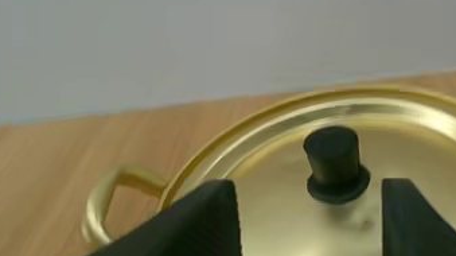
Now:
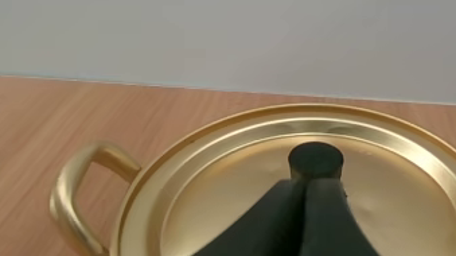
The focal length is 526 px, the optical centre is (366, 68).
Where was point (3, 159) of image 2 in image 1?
[48, 198]
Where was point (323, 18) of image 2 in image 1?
[326, 5]
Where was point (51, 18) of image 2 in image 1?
[68, 57]
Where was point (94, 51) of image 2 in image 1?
[115, 81]
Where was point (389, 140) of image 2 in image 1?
[404, 111]
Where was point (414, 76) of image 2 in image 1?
[428, 45]
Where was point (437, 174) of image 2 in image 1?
out of view
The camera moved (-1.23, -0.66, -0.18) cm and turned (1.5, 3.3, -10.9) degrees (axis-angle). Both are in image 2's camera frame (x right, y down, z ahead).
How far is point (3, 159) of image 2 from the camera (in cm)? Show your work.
Match in image 1: (48, 198)
Lens distortion: too large to triangulate
Depth by eye ≈ 34.8 cm
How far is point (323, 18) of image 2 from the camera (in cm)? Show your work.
Match in image 1: (326, 5)
Lens distortion: small
Without the rotation = (326, 5) rotated by (-1.5, -3.3, 10.9) degrees = (307, 9)
Disparity in x = 307 - 323 = -16 px
Pixels from centre = 307 - 366 = -59 px
Depth = (focal length × move right - pixels from centre × move ahead) / disparity = (526 × (-1.23) - (-59) × (-0.18)) / (-16) = (-646.98 - 10.62) / (-16) = -657.6 / (-16) = 41.1 cm
